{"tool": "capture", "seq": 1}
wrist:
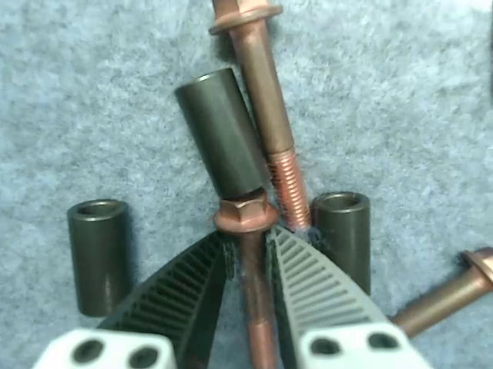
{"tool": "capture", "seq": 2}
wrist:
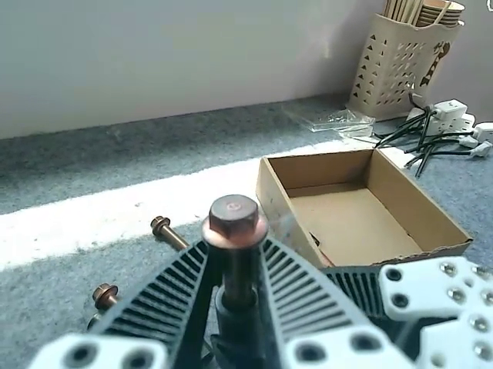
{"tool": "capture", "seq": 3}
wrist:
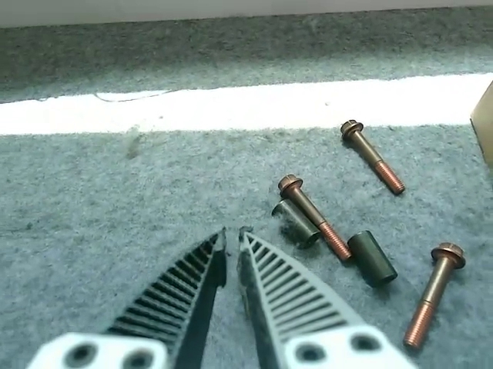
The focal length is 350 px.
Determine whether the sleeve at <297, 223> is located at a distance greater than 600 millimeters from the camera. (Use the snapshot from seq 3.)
no
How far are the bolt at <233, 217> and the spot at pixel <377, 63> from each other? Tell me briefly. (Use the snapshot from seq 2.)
Roughly 542 millimeters in a straight line.
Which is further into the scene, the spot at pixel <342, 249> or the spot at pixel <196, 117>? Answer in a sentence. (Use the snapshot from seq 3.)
The spot at pixel <196, 117> is more distant.
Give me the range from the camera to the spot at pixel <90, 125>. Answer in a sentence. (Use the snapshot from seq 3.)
I'd estimate 319 millimeters.
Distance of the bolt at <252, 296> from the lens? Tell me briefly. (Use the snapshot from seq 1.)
Approximately 115 millimeters.
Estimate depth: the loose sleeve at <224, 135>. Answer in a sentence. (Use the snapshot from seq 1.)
It's about 95 millimeters away.
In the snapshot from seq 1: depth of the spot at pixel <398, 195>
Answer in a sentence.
I'd estimate 118 millimeters.
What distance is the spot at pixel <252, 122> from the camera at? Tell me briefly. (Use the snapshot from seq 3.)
Around 320 millimeters.
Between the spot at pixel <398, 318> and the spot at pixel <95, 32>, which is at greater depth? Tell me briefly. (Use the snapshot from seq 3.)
The spot at pixel <95, 32>, by depth.
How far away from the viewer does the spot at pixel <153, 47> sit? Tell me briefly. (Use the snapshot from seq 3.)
About 394 millimeters from the camera.
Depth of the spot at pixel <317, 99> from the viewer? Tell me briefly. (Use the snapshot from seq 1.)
108 millimeters.
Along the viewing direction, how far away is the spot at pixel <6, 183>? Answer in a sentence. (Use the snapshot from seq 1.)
It's about 110 millimeters away.
